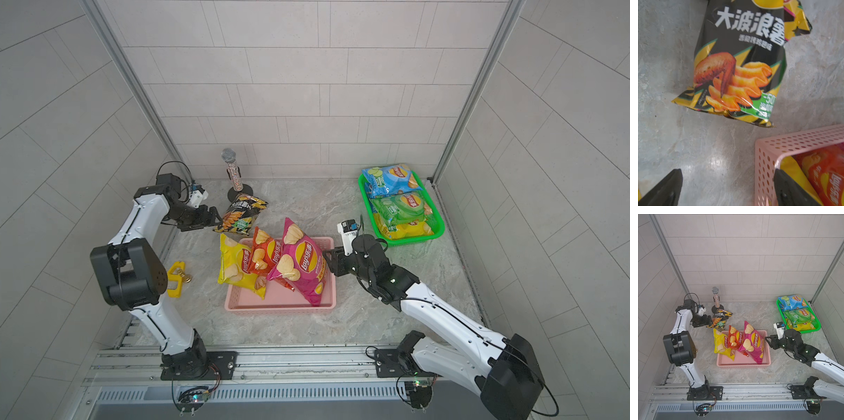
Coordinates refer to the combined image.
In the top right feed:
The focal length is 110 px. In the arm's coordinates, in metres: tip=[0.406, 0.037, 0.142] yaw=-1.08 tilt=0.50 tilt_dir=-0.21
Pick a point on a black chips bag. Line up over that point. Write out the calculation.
Black chips bag: pixel (738, 71)
Going straight down, the gripper lands at: (705, 129)
Gap right in the picture ≈ 0.030 m
Gap up in the picture ≈ 0.087 m
Picture right, in the arm's axes = (cos(yaw), sin(yaw)) = (cos(-1.08), sin(-1.08)) = (0.471, -0.882)
Picture up, in the arm's axes = (-sin(yaw), cos(yaw)) = (0.882, 0.471)
Move = gap right · picture right + gap up · picture up = 0.030 · (0.471, -0.882) + 0.087 · (0.882, 0.471) = (0.091, 0.015) m
Goal = tip + move = (0.406, 0.037) + (0.091, 0.015) = (0.497, 0.052) m
Distance to move = √(0.091² + 0.015²) = 0.092 m
Lined up to begin with (within 0.02 m)? 0.092 ≥ 0.02, so no
